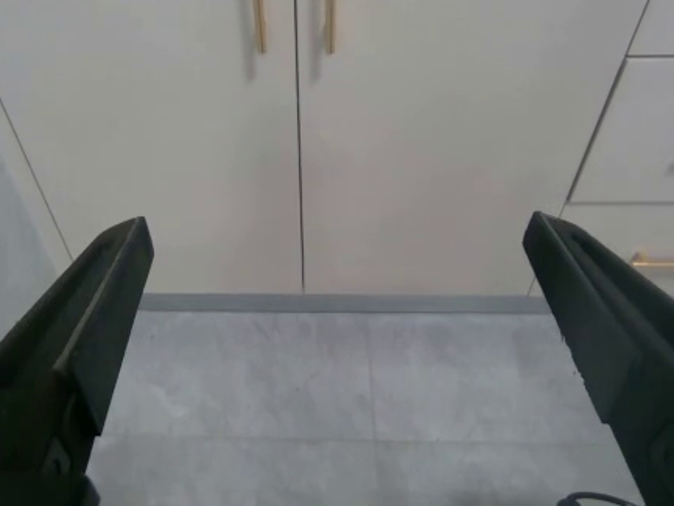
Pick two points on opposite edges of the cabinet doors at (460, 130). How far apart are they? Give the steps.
Physical size ≈ 38.8 cm
Endpoints: (301, 130), (592, 130)
Apparent size = 592 - 301 = 291 px
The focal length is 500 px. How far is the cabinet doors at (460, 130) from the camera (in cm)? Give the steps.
Depth = focal length · physical size / apparent size = 500 · 38.8 / 291 = 66.7 cm
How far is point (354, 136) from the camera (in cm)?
67.1
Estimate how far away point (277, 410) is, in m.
0.841
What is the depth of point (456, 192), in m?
0.734
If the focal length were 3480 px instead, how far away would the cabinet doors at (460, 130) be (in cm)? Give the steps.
Depth = focal length · physical size / apparent size = 3480 · 38.8 / 291 = 464.0 cm
